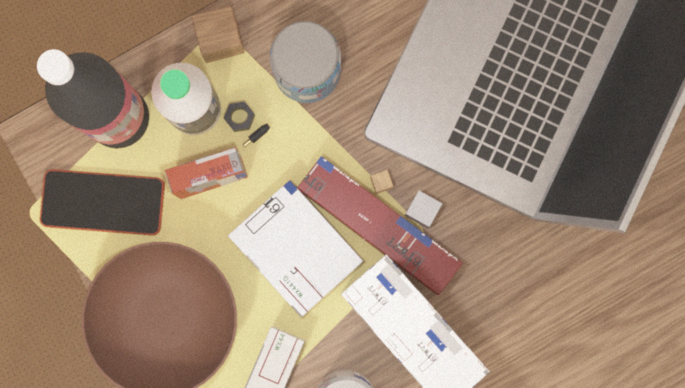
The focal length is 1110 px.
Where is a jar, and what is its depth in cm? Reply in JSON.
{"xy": [305, 61], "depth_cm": 123.5}
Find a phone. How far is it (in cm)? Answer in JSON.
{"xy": [102, 202], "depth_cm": 130.8}
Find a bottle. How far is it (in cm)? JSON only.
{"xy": [94, 98], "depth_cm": 110.9}
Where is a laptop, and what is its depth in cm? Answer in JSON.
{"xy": [540, 102], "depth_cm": 131.7}
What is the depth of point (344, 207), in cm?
127.9
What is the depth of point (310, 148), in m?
1.323
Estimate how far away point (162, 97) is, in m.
1.194
